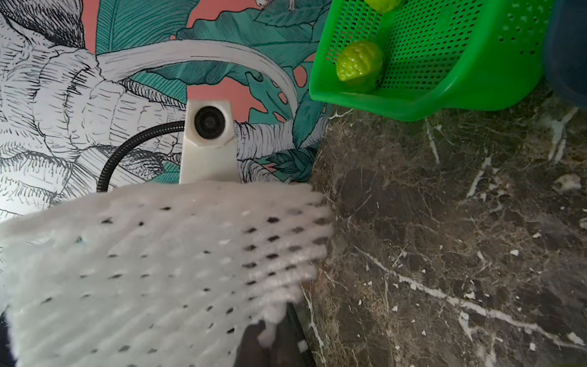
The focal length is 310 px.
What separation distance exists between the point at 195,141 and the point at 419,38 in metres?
0.356

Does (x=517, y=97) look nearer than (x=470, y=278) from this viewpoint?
Yes

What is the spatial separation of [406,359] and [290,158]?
0.479 m

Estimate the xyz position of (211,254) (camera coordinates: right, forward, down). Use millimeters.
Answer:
(-25, 93, 20)

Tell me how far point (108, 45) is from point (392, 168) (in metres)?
0.590

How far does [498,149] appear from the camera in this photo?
288 mm

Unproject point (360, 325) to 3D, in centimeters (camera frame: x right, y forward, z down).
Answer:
(8.4, 42.4, 16.8)

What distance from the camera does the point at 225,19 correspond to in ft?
2.081

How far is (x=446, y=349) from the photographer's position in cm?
30.0

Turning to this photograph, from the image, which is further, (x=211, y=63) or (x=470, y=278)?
(x=211, y=63)

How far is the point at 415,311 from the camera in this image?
342 millimetres

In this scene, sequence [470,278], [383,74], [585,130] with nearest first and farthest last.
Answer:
[585,130], [470,278], [383,74]

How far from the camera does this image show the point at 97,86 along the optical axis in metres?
0.595

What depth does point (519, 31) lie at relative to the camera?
0.734 ft

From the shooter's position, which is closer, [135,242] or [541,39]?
[135,242]

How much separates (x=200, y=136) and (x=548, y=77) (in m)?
0.219

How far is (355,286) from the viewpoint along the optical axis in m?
0.452

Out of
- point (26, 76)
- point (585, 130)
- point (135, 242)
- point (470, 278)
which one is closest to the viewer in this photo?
point (135, 242)

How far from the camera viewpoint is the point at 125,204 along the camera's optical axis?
87 mm

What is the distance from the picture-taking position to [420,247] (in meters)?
0.353

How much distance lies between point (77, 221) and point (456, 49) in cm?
39.4

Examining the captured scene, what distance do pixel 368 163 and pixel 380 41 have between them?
19.9 centimetres

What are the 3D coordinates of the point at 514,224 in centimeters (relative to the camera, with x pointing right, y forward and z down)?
(17.3, 26.4, 2.9)
